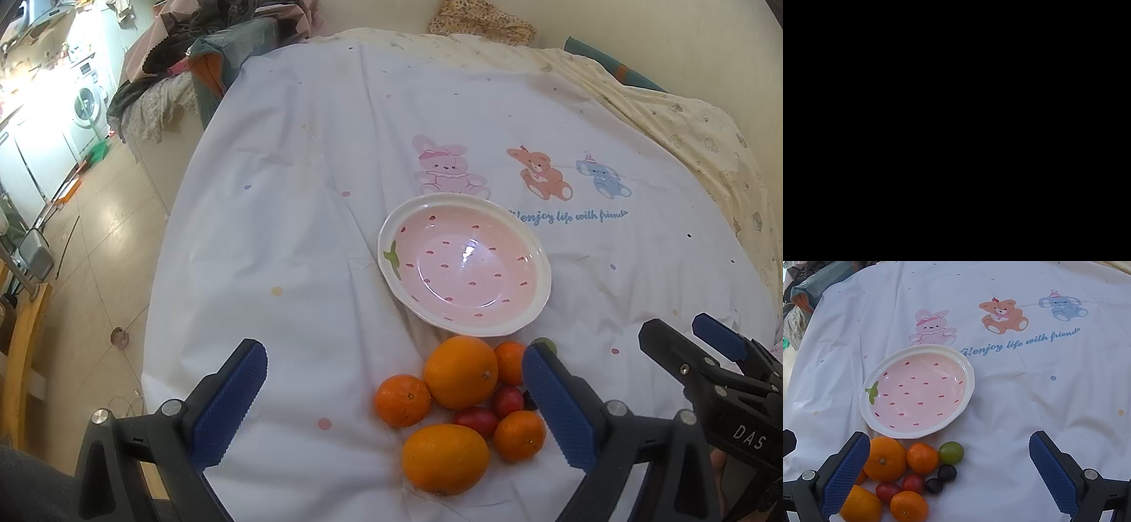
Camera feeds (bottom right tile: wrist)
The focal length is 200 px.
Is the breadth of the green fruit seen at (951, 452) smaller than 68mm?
yes

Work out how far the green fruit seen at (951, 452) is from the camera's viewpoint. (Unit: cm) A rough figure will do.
24cm from the camera.

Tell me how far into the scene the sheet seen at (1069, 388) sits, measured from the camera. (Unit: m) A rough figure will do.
It's 0.27m away.

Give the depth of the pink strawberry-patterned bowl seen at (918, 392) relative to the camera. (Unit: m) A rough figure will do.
0.34m.

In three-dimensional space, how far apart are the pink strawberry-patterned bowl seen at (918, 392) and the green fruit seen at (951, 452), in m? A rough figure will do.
Approximately 0.14m.

